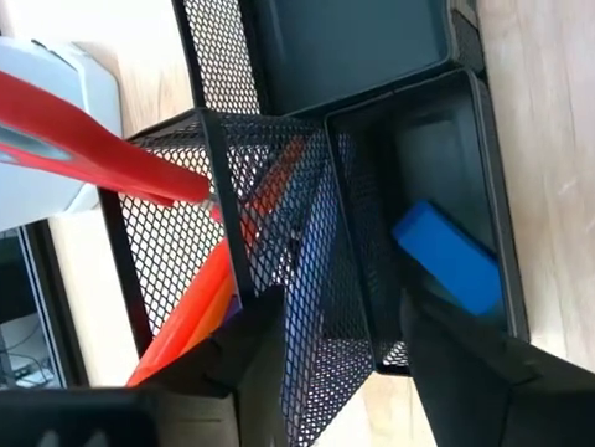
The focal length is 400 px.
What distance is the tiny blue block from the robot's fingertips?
~7.1 centimeters

